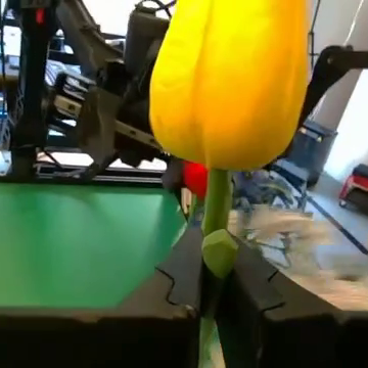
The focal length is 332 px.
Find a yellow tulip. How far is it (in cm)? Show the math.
Position in the image: (227, 82)
Edge pixels: (150, 83), (307, 86)
Apparent span = √((307 − 150)² + (86 − 83)²) = 157 px
Actual span ≈ 3.7 cm
Depth = focal length × actual span / apparent span = 332 × 3.7 / 157 = 7.8 cm
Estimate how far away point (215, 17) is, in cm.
7.3
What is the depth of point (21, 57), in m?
0.587
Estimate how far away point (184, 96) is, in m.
0.078
